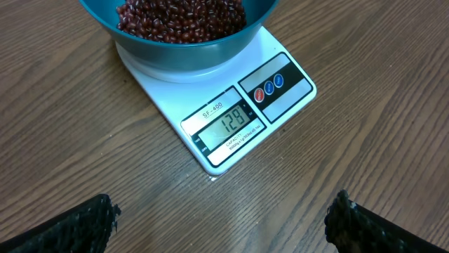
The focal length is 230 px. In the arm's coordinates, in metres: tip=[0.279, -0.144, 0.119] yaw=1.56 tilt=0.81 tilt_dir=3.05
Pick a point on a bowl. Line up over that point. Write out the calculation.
Bowl: pixel (172, 57)
Going straight down, the gripper lands at: (213, 208)
Offset right in the picture ~ -0.036 m
Offset up in the picture ~ 0.106 m
Picture right, in the arm's axes = (cos(yaw), sin(yaw)) = (cos(1.56), sin(1.56)) = (0.011, 1.000)
Picture up, in the arm's axes = (-sin(yaw), cos(yaw)) = (-1.000, 0.011)
Move = offset right * picture right + offset up * picture up = -0.036 * (0.011, 1.000) + 0.106 * (-1.000, 0.011) = (-0.106, -0.035) m
Goal = tip + move = (0.279, -0.144) + (-0.106, -0.035) = (0.173, -0.179) m
Distance to move = sqrt((-0.106)**2 + (-0.035)**2) = 0.112 m
Lined up before the move (within 0.02 m)? 0.112 >= 0.02, so no
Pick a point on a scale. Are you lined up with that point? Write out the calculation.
Scale: pixel (225, 104)
Going straight down, the gripper lands at: (213, 208)
Offset right in the picture ~ 0.009 m
Offset up in the picture ~ 0.099 m
Picture right, in the arm's axes = (cos(yaw), sin(yaw)) = (cos(1.56), sin(1.56)) = (0.011, 1.000)
Picture up, in the arm's axes = (-sin(yaw), cos(yaw)) = (-1.000, 0.011)
Move = offset right * picture right + offset up * picture up = 0.009 * (0.011, 1.000) + 0.099 * (-1.000, 0.011) = (-0.099, 0.010) m
Goal = tip + move = (0.279, -0.144) + (-0.099, 0.010) = (0.180, -0.134) m
Distance to move = sqrt((-0.099)**2 + 0.010**2) = 0.100 m
Lined up (within 0.02 m)? 0.100 >= 0.02, so no
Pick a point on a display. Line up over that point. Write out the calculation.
Display: pixel (231, 121)
Going straight down, the gripper lands at: (213, 208)
Offset right in the picture ~ 0.015 m
Offset up in the picture ~ 0.081 m
Picture right, in the arm's axes = (cos(yaw), sin(yaw)) = (cos(1.56), sin(1.56)) = (0.011, 1.000)
Picture up, in the arm's axes = (-sin(yaw), cos(yaw)) = (-1.000, 0.011)
Move = offset right * picture right + offset up * picture up = 0.015 * (0.011, 1.000) + 0.081 * (-1.000, 0.011) = (-0.081, 0.016) m
Goal = tip + move = (0.279, -0.144) + (-0.081, 0.016) = (0.198, -0.128) m
Distance to move = sqrt((-0.081)**2 + 0.016**2) = 0.083 m
Lined up before the move (within 0.02 m)? 0.083 >= 0.02, so no
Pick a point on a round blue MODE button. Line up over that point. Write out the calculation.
Round blue MODE button: pixel (278, 77)
Going straight down, the gripper lands at: (213, 208)
Offset right in the picture ~ 0.066 m
Offset up in the picture ~ 0.134 m
Picture right, in the arm's axes = (cos(yaw), sin(yaw)) = (cos(1.56), sin(1.56)) = (0.011, 1.000)
Picture up, in the arm's axes = (-sin(yaw), cos(yaw)) = (-1.000, 0.011)
Move = offset right * picture right + offset up * picture up = 0.066 * (0.011, 1.000) + 0.134 * (-1.000, 0.011) = (-0.133, 0.067) m
Goal = tip + move = (0.279, -0.144) + (-0.133, 0.067) = (0.146, -0.077) m
Distance to move = sqrt((-0.133)**2 + 0.067**2) = 0.149 m
Lined up before the move (within 0.02 m)? 0.149 >= 0.02, so no
